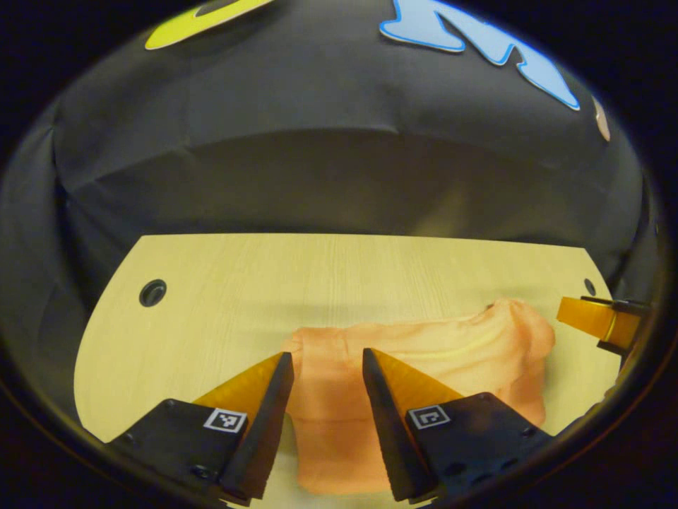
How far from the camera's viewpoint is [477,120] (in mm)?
216

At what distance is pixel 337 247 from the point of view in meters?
0.358

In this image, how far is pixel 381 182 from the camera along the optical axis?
0.313 meters

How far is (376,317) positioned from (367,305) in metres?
0.022

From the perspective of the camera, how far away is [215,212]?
13.96 inches

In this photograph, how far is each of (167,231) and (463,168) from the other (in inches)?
22.62

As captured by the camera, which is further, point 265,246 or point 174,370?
point 265,246

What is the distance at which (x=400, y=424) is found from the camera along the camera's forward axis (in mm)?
61

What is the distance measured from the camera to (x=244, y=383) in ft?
0.298

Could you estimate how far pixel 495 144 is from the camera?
0.237m

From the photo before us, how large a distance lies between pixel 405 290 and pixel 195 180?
384mm

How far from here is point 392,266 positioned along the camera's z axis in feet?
1.077

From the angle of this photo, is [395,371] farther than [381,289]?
No

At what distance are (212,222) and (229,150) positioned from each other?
0.537 ft

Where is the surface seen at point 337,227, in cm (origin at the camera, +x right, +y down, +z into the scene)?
(-0.3, -5.1, 38.2)

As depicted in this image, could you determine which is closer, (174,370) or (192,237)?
(174,370)

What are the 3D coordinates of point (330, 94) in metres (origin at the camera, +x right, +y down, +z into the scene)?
(-0.007, -0.229, 0.217)

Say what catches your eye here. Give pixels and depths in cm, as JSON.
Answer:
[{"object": "black cloth wall", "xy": [325, 170], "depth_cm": 30.0}, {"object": "pale wooden table", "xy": [241, 283], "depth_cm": 29.9}, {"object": "orange shirt", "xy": [431, 353], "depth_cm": 21.9}]
